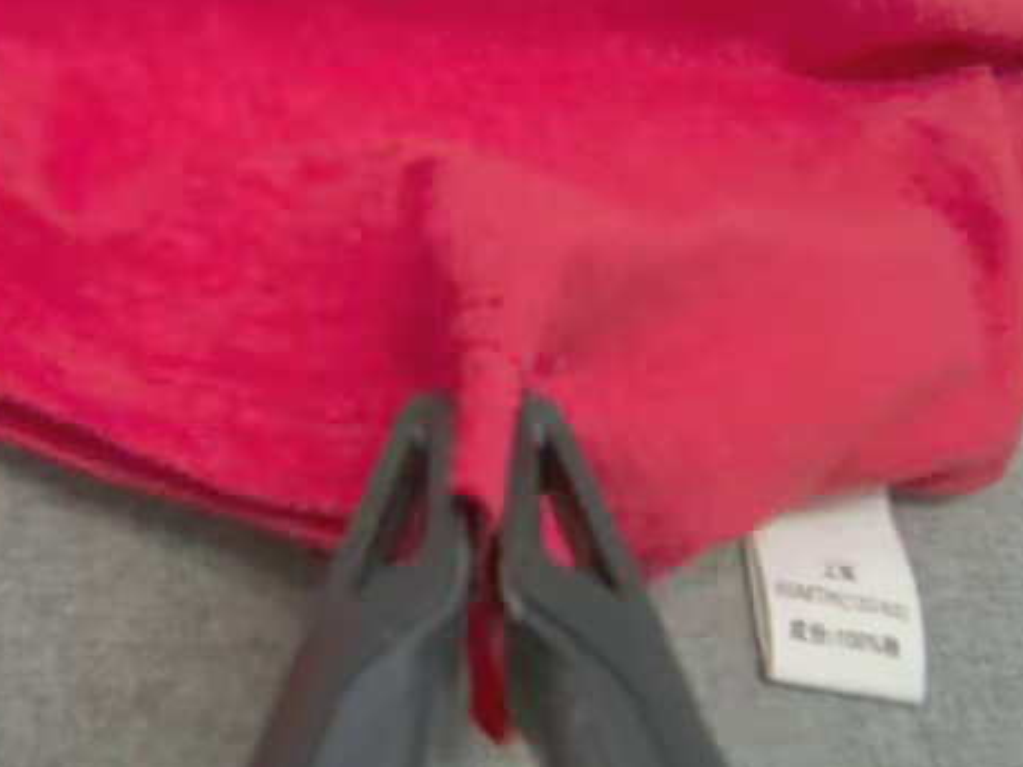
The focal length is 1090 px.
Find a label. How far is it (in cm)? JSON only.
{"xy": [834, 591], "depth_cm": 14.6}
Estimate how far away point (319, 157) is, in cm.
14.4
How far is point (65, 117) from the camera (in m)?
0.134
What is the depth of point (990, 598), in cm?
16.3
